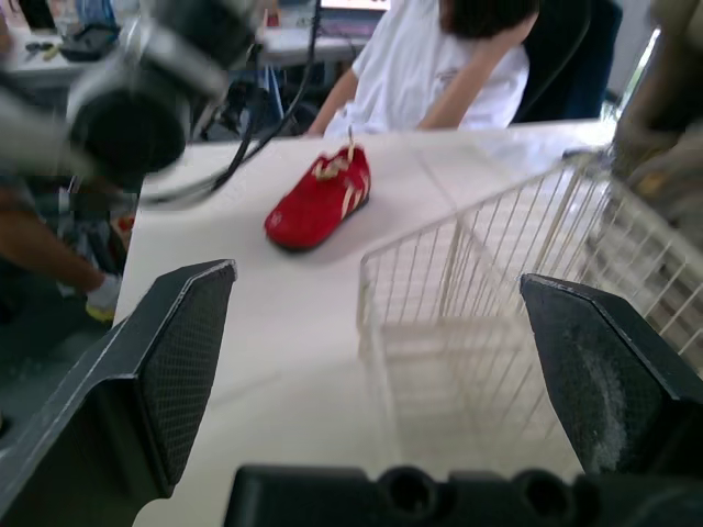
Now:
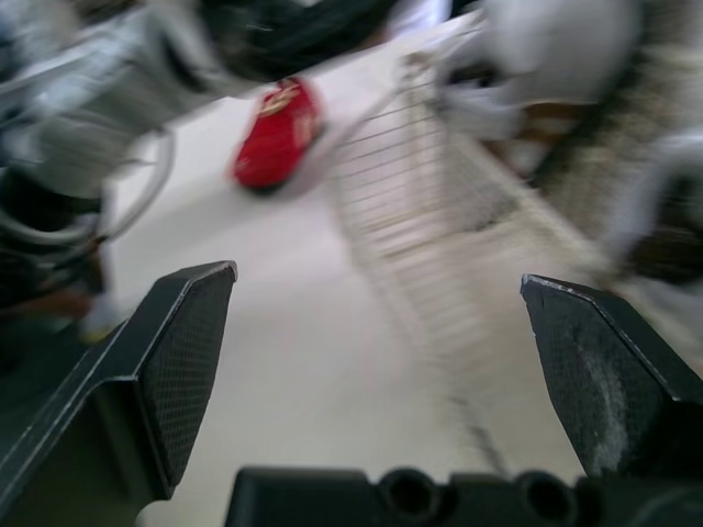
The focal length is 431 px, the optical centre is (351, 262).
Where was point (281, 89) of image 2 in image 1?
[336, 156]
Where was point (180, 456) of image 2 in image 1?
on the gripper
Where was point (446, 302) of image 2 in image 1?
[438, 430]
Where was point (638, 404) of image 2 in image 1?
on the gripper
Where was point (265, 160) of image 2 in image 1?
[302, 222]
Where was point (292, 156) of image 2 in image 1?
[329, 223]
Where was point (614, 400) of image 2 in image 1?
on the gripper
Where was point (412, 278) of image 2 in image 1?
[411, 391]
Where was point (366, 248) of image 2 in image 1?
[374, 344]
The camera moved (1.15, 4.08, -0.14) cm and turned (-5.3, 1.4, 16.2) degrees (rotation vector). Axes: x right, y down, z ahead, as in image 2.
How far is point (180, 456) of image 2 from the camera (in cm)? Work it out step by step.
Match in image 1: it moves with the camera, so can't triangulate
Estimated depth ~ 7.0 cm
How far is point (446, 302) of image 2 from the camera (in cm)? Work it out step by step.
Match in image 1: (438, 430)
Lens distortion: small
Without the rotation = (438, 430) rotated by (5.3, -1.4, -16.2) degrees = (461, 357)
Shift in y = 357 - 302 = 55 px
Pixels from centre = 357 - 262 = 95 px
Depth = (focal length * move down - pixels from centre * move ahead) / shift = (431 * 4.08 - 95 * (-0.14)) / 55 = (1758.48 - (-13.3)) / 55 = 1771.78 / 55 = 32.2 cm
